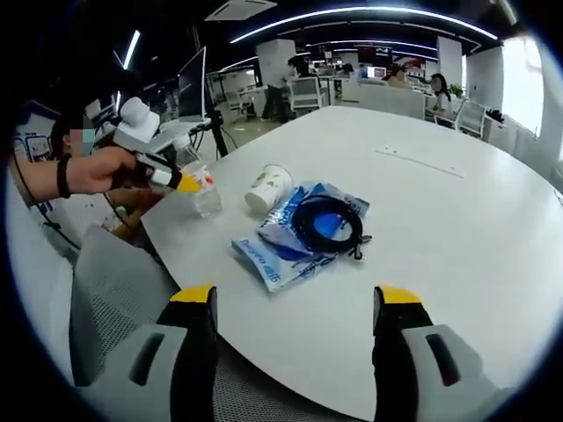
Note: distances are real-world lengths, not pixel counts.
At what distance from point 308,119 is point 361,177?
58.5cm

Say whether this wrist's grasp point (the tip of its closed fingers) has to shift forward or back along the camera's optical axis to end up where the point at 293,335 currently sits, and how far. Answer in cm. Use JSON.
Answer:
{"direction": "forward", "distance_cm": 5.2}

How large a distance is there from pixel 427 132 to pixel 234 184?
82.3 cm

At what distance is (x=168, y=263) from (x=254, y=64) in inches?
197.00

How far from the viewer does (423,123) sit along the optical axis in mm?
724

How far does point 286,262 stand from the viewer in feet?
0.841

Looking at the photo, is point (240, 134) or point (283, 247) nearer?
point (283, 247)

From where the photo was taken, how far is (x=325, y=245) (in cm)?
25.2

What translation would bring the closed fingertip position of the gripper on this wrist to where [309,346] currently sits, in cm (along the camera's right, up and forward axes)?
(1.1, -10.5, 3.8)

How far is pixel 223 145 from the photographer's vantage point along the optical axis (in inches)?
27.99

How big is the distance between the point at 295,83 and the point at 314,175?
2.805 metres

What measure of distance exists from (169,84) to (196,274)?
514.1 centimetres

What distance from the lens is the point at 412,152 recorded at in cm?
47.5

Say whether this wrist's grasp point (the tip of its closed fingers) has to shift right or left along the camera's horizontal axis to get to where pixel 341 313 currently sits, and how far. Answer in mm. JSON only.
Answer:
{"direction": "right", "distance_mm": 52}

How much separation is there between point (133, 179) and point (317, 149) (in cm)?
48.9

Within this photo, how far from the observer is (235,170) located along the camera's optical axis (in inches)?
20.10

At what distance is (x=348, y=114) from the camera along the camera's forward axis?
859 mm

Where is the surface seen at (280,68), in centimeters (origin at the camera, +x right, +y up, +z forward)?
(-21.4, 313.7, 338.4)

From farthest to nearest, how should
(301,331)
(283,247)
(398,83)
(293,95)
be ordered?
(293,95) → (398,83) → (283,247) → (301,331)

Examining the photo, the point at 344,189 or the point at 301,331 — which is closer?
the point at 301,331

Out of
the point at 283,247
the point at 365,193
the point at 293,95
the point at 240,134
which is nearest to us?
the point at 283,247

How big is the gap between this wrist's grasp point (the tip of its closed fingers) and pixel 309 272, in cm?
11.4

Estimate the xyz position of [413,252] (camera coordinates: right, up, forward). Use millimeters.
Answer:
(190, -72, 234)

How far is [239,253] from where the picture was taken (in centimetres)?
28.7

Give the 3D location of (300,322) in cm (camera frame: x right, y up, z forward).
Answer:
(1.3, -14.0, 19.2)

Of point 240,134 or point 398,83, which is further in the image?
point 240,134

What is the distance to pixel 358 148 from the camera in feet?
1.725
